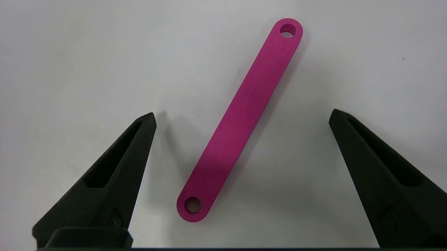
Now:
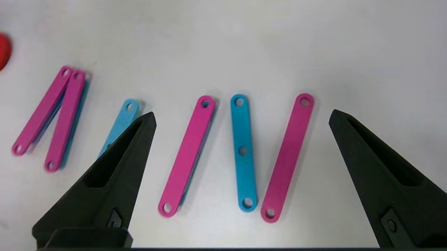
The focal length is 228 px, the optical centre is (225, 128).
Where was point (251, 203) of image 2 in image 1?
out of view
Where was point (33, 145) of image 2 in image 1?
out of view
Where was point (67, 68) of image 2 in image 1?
out of view
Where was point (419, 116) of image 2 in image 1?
out of view
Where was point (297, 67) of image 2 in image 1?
out of view
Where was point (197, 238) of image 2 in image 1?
out of view
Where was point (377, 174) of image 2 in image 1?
on the gripper
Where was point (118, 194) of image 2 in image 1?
on the gripper
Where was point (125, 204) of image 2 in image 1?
on the gripper
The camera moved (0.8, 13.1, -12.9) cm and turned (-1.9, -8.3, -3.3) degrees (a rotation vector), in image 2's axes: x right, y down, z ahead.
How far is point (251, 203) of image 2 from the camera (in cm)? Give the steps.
Match in image 1: out of view, so can't triangulate
Estimated depth ~ 21.8 cm
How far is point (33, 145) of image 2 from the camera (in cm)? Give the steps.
Match in image 1: out of view, so can't triangulate
Estimated depth ~ 29.2 cm
